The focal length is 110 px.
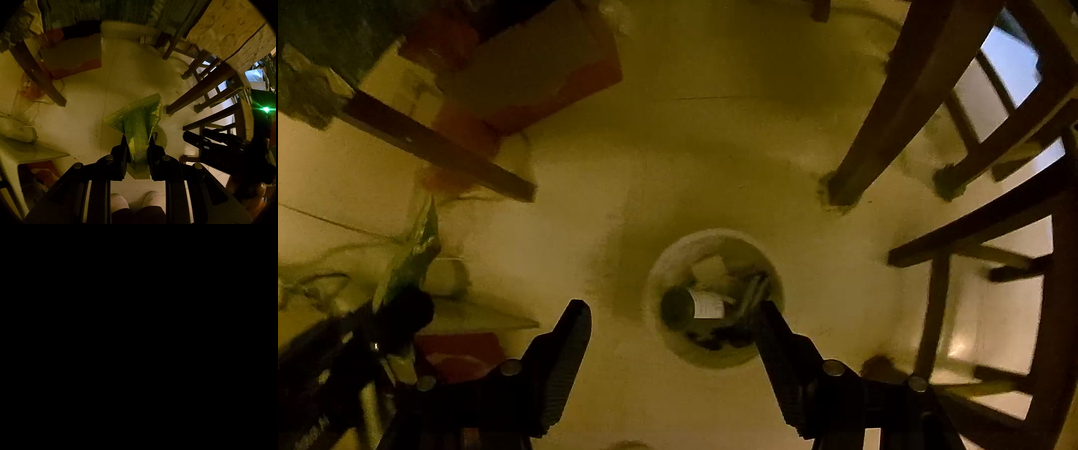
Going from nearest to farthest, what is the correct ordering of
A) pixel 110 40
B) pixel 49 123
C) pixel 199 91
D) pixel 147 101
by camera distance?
pixel 147 101 < pixel 199 91 < pixel 49 123 < pixel 110 40

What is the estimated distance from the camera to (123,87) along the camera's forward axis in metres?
0.617

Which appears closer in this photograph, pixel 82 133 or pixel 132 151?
pixel 132 151

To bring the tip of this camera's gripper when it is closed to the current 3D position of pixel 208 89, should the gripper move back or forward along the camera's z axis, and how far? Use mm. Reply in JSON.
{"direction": "forward", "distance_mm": 215}

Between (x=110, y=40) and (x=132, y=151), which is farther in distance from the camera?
(x=110, y=40)

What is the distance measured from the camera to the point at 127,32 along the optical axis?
721 mm

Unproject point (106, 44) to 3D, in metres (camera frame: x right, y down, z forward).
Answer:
(-0.256, -0.545, 0.713)

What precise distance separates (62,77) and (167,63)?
79.5cm

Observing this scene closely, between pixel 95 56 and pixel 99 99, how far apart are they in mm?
258

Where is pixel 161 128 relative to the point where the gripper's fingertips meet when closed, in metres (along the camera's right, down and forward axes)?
(0.129, 0.061, 0.461)

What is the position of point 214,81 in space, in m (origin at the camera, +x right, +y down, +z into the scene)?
(0.273, -0.105, 0.300)

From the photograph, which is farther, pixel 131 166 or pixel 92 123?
pixel 92 123

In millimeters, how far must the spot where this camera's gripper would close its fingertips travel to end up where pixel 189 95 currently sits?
401

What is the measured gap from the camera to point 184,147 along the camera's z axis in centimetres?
59.3

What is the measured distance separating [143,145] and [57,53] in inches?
23.23

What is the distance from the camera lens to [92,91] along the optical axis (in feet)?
1.854

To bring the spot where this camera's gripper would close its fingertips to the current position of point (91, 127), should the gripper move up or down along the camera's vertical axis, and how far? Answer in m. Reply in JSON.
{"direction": "down", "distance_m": 0.048}

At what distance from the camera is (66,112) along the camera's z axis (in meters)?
0.493

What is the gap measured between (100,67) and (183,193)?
721 mm

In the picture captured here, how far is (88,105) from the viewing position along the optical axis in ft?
1.758

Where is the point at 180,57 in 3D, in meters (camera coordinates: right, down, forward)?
(0.417, -0.530, 0.881)

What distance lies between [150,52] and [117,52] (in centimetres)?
26.8

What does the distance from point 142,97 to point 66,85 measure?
18.79 inches

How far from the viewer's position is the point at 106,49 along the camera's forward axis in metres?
0.692

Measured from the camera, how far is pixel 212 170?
0.593 metres

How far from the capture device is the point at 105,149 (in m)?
0.485

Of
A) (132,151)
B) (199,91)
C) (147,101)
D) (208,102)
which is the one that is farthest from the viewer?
(208,102)
